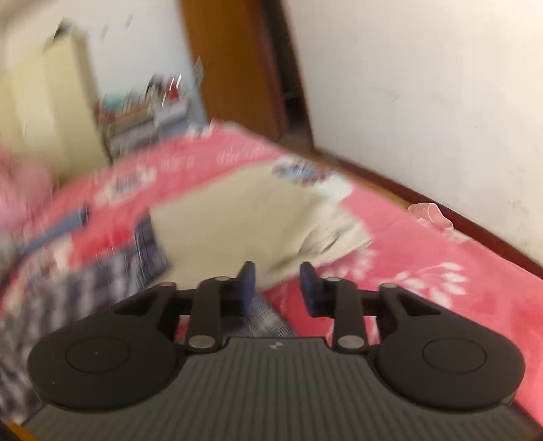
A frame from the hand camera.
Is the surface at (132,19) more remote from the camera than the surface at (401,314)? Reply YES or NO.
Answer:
YES
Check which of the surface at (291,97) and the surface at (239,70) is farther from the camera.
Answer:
surface at (291,97)
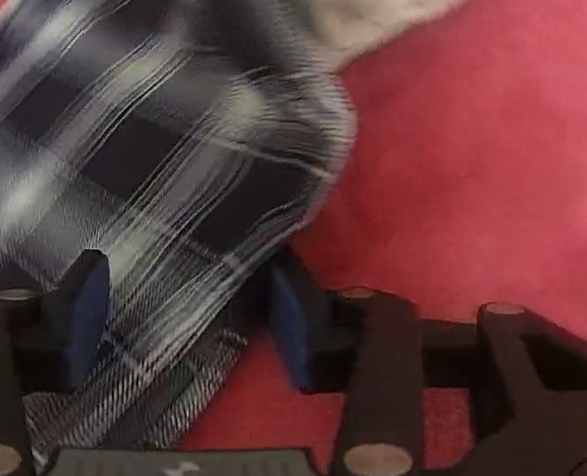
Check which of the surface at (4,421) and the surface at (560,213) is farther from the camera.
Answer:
surface at (560,213)
